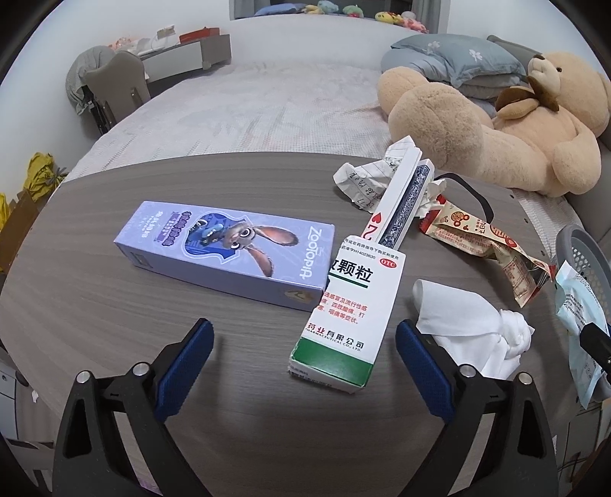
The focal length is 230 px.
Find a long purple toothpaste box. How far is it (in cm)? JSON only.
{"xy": [274, 259], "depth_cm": 12.2}
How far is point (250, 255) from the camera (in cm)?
12.3
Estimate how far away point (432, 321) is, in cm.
11.5
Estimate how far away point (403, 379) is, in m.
0.114
